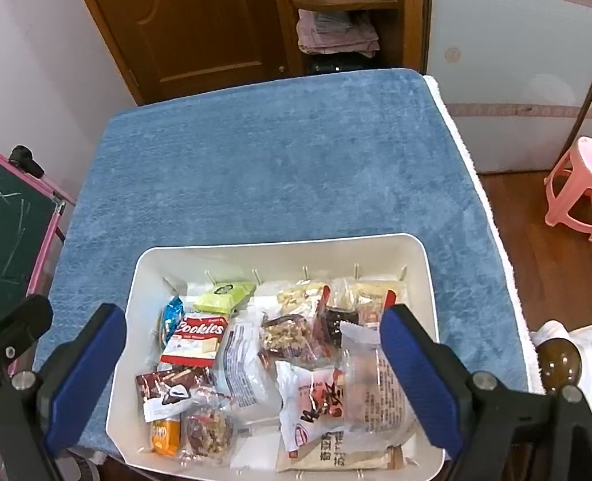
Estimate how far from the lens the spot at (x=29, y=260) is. about 0.646 meters
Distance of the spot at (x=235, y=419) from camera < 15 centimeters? no
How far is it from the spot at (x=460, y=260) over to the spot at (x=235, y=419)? about 0.329 meters
